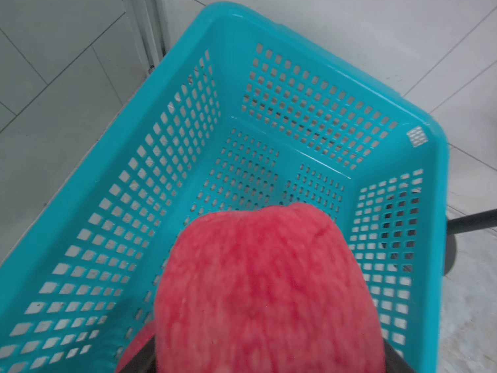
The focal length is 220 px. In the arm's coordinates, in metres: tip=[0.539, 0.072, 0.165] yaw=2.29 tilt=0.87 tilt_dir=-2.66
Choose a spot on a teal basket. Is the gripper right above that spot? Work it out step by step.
Teal basket: at (254, 124)
Spot straight below the gripper: (233, 302)
Gap right in the picture ~ 0.013 m
Gap up in the picture ~ 0.196 m
Picture right, in the arm's axes = (cos(yaw), sin(yaw)) = (cos(2.29), sin(2.29)) = (-0.659, 0.752)
Picture up, in the arm's axes = (-sin(yaw), cos(yaw)) = (-0.752, -0.659)
Move = gap right * picture right + gap up * picture up = 0.013 * (-0.659, 0.752) + 0.196 * (-0.752, -0.659) = (-0.156, -0.119) m
Target = tip + move = (0.539, 0.072) + (-0.156, -0.119) = (0.383, -0.047) m
Length of the move = sqrt((-0.156)**2 + (-0.119)**2) = 0.196 m
Lined up (within 0.02 m)? 0.196 >= 0.02, so no
